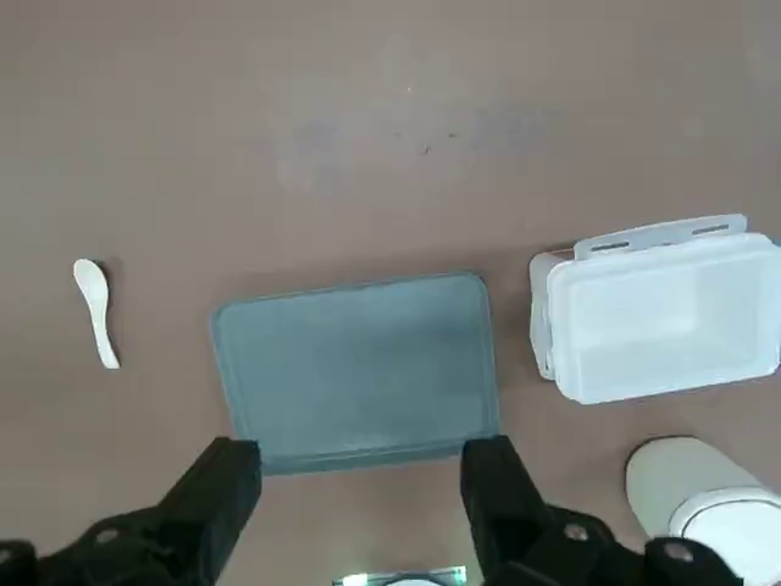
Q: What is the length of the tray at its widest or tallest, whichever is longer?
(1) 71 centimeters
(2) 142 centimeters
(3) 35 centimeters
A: 3
